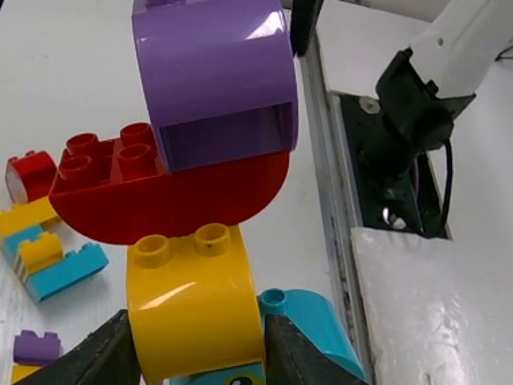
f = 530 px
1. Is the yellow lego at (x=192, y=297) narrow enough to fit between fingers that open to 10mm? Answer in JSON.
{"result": false}
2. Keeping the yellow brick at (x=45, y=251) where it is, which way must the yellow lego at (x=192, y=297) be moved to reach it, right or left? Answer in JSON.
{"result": "left"}
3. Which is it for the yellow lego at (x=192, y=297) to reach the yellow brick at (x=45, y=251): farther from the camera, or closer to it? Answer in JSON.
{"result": "farther"}
